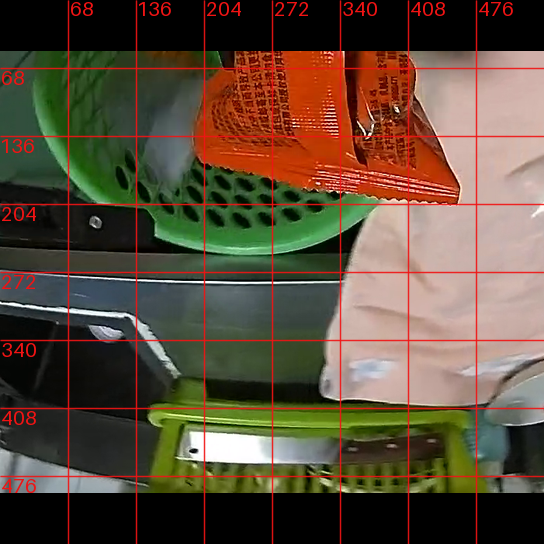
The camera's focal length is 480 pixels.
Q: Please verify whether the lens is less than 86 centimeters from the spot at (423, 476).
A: yep
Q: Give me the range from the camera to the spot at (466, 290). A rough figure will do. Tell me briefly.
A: Roughly 38 centimeters from the viewpoint.
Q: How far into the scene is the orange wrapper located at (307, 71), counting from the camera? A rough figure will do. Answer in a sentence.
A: It's about 9 centimeters away.
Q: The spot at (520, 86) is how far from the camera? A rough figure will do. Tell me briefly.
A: Estimated at 22 centimeters.
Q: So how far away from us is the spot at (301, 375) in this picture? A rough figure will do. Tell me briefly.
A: Roughly 57 centimeters from the viewpoint.
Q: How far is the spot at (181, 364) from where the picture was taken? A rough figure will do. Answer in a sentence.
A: The depth is 58 centimeters.
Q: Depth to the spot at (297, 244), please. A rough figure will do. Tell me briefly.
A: Maybe 40 centimeters.
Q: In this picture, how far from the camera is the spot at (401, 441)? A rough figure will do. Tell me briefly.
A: 50 centimeters.
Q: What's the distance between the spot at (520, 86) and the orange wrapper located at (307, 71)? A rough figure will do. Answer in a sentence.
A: I'd say 19 centimeters.
